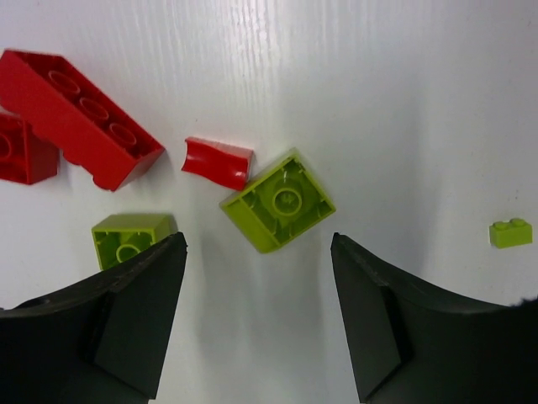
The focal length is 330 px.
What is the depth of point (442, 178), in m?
0.158
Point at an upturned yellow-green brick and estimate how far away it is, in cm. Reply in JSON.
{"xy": [279, 201], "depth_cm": 15.0}
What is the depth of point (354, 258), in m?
0.113
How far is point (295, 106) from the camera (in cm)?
15.3
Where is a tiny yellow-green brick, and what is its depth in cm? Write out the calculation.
Position in the image: (510, 233)
Edge pixels: (508, 221), (514, 247)
Apparent size = √((514 - 508)² + (247 - 221)²) = 27 px
Real size ≈ 1.3 cm
Depth = focal length × real size / apparent size = 330 × 1.3 / 27 = 15.9 cm
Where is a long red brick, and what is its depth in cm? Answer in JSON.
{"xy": [80, 118], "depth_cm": 13.1}
